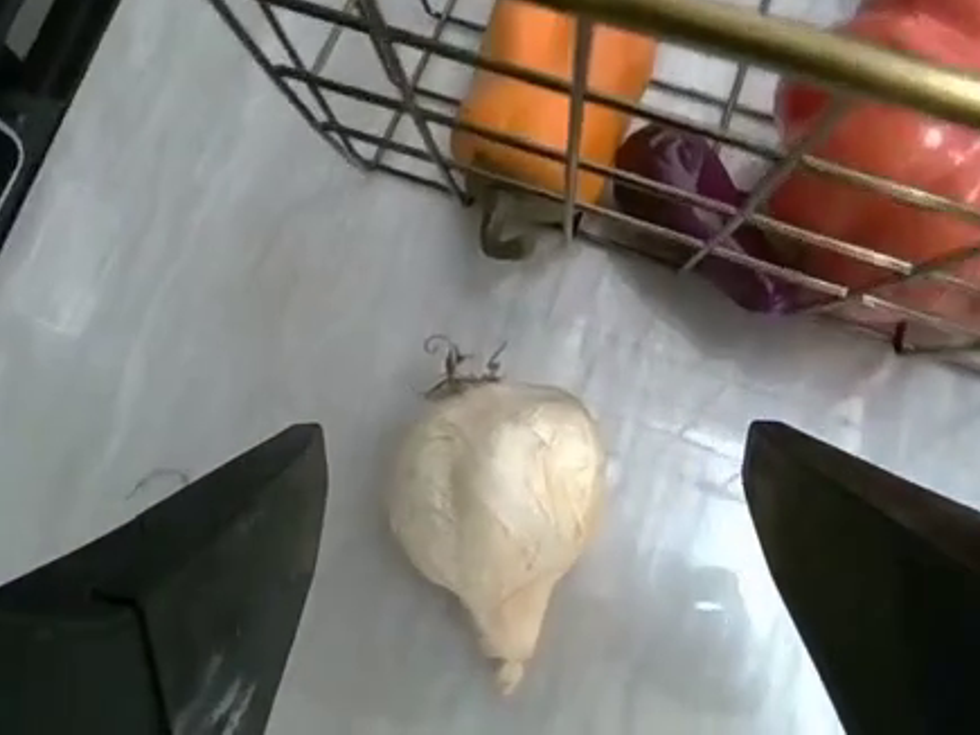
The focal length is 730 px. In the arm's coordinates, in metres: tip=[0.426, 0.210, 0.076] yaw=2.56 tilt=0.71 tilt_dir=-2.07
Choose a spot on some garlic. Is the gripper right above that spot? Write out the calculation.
Garlic: pixel (496, 494)
Where the gripper would land: (528, 482)
Gap right in the image ≈ -0.006 m
Gap up in the image ≈ -0.002 m
Image right, in the arm's axes = (cos(yaw), sin(yaw)) = (cos(2.56), sin(2.56)) = (-0.836, 0.549)
Image up, in the arm's axes = (-sin(yaw), cos(yaw)) = (-0.549, -0.836)
Move = gap right · image right + gap up · image up = -0.006 · (-0.836, 0.549) + (-0.002) · (-0.549, -0.836) = (0.006, -0.002) m
Target = tip + move = (0.426, 0.210) + (0.006, -0.002) = (0.432, 0.208) m
Length of the move = √(0.006² + (-0.002)²) = 0.006 m
Lined up (within 0.02 m)? 0.006 < 0.02, so yes
